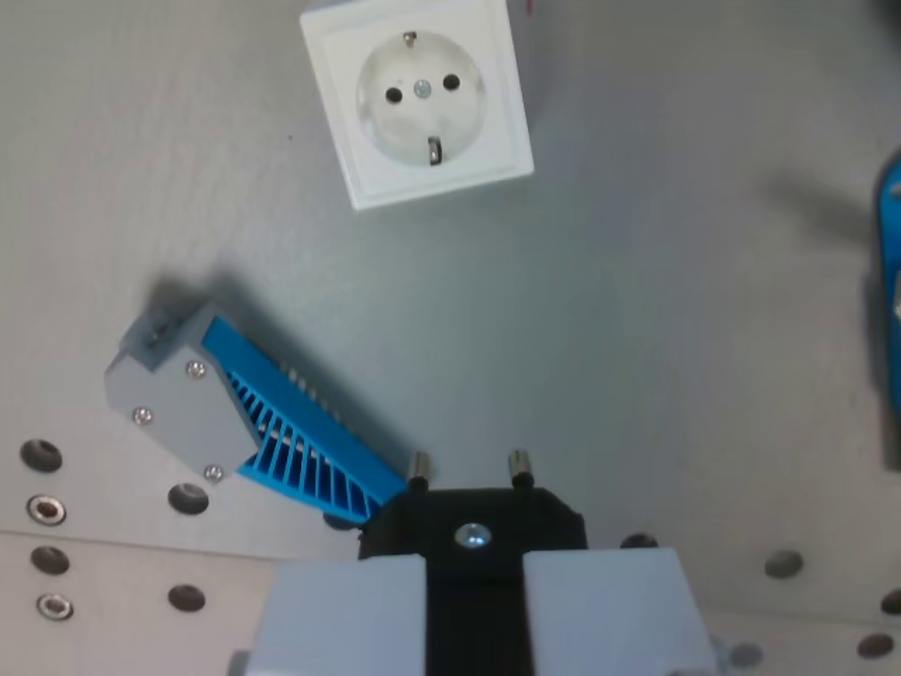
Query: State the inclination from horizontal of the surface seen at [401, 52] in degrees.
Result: 47
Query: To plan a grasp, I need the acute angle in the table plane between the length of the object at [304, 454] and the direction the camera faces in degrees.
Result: 39
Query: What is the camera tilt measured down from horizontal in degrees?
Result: 63
